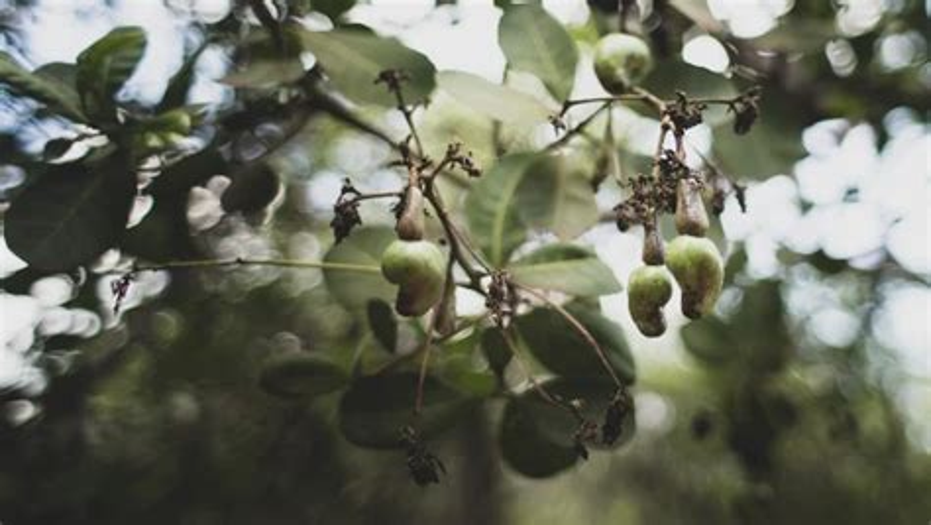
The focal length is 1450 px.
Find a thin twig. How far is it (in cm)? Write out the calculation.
Pixel: (578, 329)
Endpoints: (511, 282), (621, 382)
Apparent size = sqrt((621 - 511)^2 + (382 - 282)^2) = 149 px
Real size ≈ 7.8 cm
Distance from the camera = focal length * real size / apparent size = 1450 * 7.8 / 149 = 75.9 cm
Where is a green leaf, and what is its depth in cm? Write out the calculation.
Pixel: (368, 65)
Endpoints: (303, 42), (435, 85)
Apparent size = sqrt((435 - 303)^2 + (85 - 42)^2) = 139 px
Real size ≈ 7.7 cm
Distance from the camera = focal length * real size / apparent size = 1450 * 7.7 / 139 = 80.3 cm
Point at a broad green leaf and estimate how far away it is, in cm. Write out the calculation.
Pixel: (395, 409)
Endpoints: (340, 415), (472, 400)
Apparent size = sqrt((472 - 340)^2 + (415 - 400)^2) = 133 px
Real size ≈ 7.6 cm
Distance from the camera = focal length * real size / apparent size = 1450 * 7.6 / 133 = 82.9 cm
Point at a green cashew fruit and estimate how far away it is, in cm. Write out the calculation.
Pixel: (696, 274)
Endpoints: (688, 236), (706, 313)
Apparent size = sqrt((706 - 688)^2 + (313 - 236)^2) = 79 px
Real size ≈ 3.6 cm
Distance from the camera = focal length * real size / apparent size = 1450 * 3.6 / 79 = 66.1 cm
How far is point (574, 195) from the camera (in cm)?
87.7
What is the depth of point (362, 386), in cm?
83.7
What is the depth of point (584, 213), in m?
0.871
